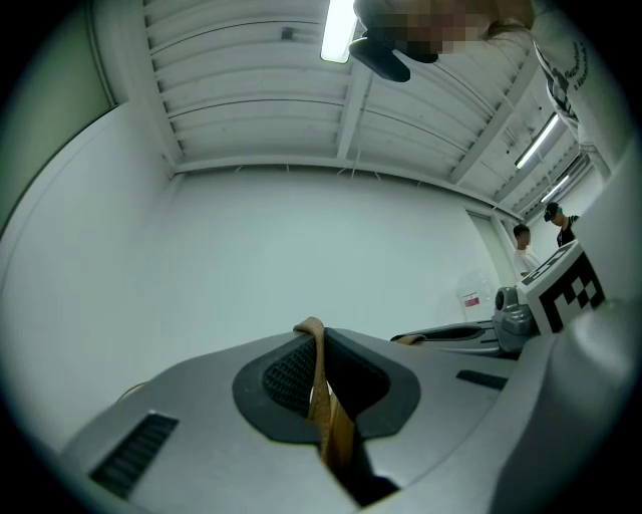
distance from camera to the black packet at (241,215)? No black packet in view, so I can't say.
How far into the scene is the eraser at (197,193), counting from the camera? This photo doesn't show any eraser.
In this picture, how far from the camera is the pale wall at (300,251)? Depth: 1.31 metres.
